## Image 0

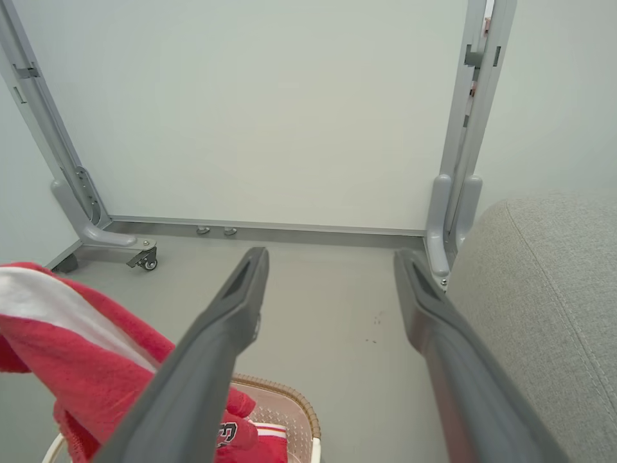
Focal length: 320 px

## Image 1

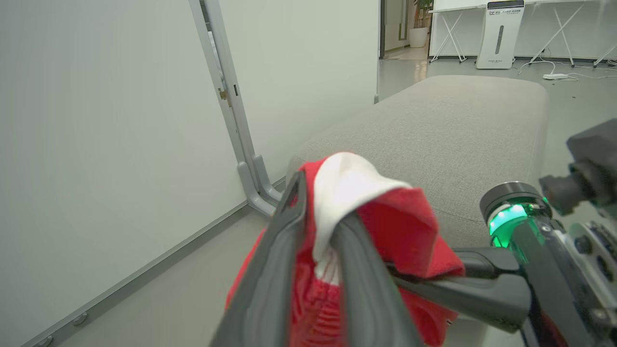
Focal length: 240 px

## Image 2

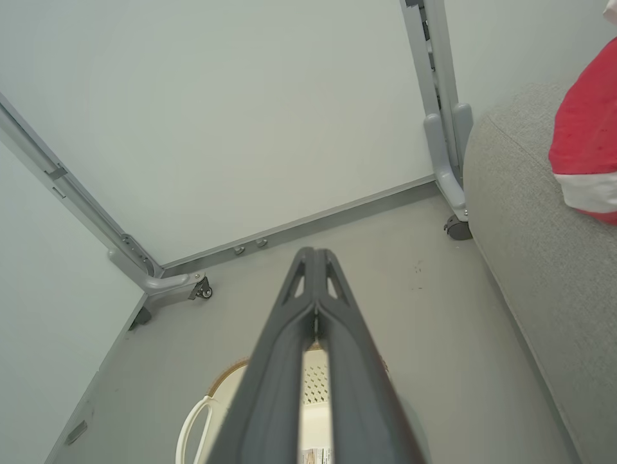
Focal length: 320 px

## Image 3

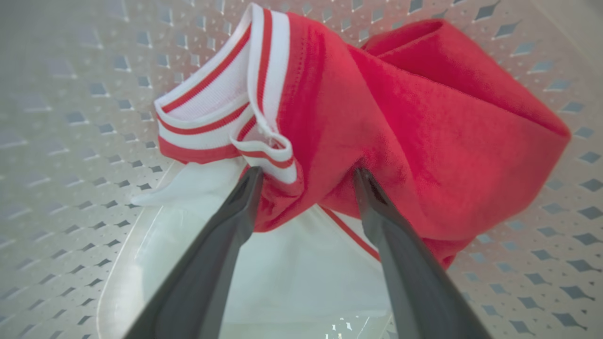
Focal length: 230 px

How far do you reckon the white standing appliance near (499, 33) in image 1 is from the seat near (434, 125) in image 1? approx. 3078 millimetres
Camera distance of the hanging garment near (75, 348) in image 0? approx. 171 millimetres
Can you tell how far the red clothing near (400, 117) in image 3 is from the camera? approx. 107 millimetres
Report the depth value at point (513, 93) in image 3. approx. 97 millimetres
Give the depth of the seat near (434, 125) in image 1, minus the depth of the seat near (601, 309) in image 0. 364 millimetres
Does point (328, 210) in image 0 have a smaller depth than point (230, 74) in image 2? no
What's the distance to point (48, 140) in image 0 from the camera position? approx. 763 millimetres
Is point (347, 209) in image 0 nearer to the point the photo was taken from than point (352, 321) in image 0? no
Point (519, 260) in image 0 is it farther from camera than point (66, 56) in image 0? no
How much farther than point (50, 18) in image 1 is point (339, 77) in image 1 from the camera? approx. 717 millimetres
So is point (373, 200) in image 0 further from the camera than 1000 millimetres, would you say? no
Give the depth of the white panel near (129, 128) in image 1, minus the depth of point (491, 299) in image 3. 446 millimetres
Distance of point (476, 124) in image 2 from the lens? approx. 470 millimetres
